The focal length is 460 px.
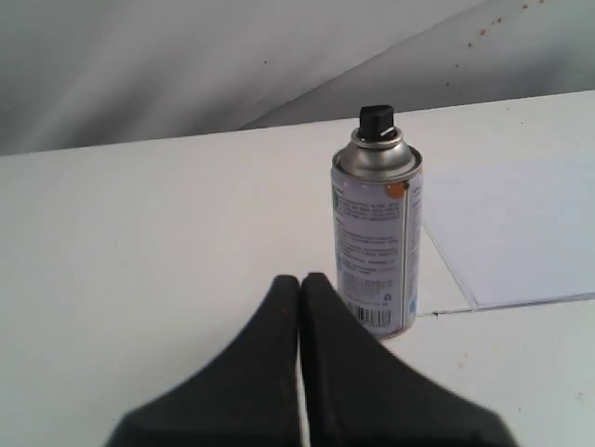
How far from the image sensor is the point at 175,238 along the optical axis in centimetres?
47.9

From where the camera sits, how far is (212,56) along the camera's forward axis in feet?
2.31

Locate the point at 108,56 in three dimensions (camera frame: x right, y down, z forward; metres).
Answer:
(-0.282, -0.220, 0.695)

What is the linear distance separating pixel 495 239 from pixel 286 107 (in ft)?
1.41

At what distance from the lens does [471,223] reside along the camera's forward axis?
0.46 m

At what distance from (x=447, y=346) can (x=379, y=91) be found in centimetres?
51.2

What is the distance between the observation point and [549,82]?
2.521 ft

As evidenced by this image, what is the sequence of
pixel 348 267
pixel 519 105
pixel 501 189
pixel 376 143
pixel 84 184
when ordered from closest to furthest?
pixel 376 143 → pixel 348 267 → pixel 501 189 → pixel 84 184 → pixel 519 105

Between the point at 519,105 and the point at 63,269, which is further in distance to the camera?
the point at 519,105

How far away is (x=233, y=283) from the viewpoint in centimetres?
41.1

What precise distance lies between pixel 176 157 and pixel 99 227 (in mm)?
168

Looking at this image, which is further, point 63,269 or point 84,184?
point 84,184

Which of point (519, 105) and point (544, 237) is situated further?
point (519, 105)

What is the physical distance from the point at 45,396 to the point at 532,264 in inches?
15.68

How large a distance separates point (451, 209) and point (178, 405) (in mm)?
451

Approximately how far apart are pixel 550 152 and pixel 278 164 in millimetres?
332

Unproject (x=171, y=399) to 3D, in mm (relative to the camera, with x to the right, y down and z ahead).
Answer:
(-18, 28, 65)

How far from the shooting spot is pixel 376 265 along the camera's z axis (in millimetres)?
304

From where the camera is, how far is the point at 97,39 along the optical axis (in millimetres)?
681

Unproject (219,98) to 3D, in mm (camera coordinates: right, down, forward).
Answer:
(-123, -169, 741)

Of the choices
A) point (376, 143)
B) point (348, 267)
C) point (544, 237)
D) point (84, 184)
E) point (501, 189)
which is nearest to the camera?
point (376, 143)

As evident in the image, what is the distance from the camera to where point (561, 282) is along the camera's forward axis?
1.237ft

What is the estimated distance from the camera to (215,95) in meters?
0.74
